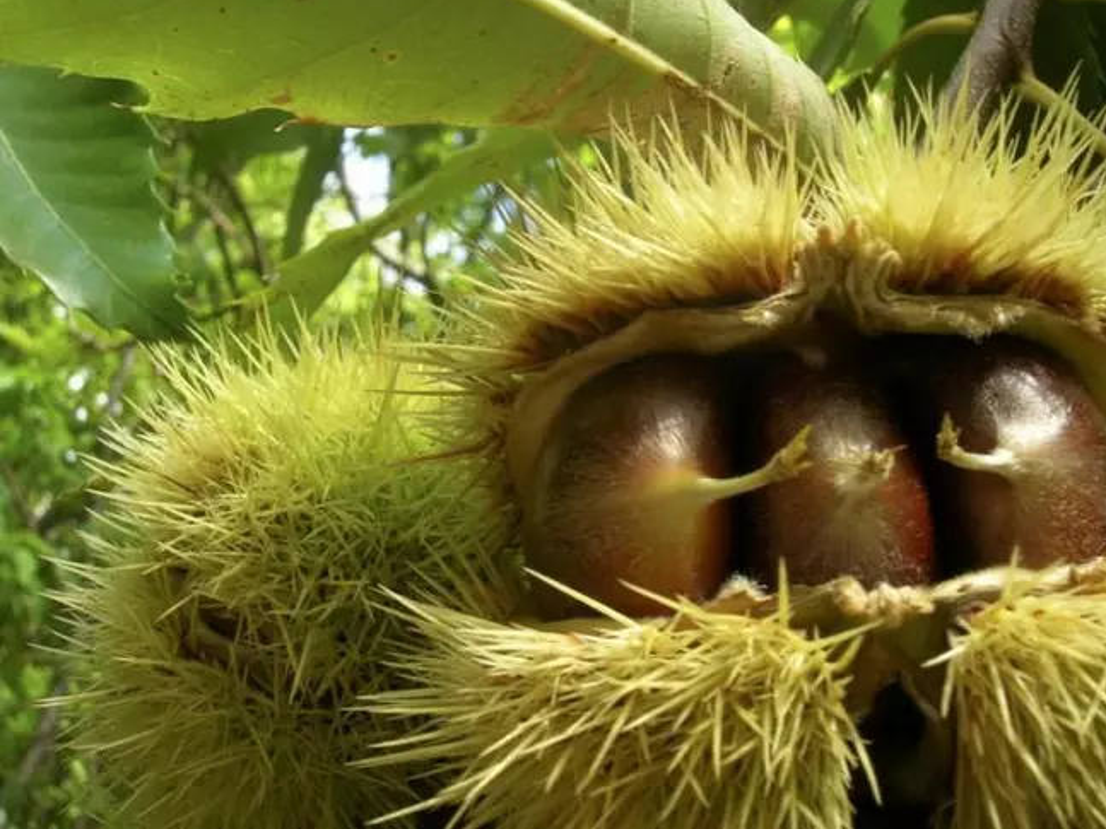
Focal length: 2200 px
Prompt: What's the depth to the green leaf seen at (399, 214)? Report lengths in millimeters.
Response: 302 millimetres from the camera.

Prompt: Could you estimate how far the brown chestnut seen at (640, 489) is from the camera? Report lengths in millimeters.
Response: 227 millimetres from the camera.

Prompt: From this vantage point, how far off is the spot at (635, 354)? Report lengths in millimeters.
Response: Roughly 237 millimetres from the viewpoint.

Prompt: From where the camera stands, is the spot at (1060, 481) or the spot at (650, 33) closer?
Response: The spot at (1060, 481), by the look of it.

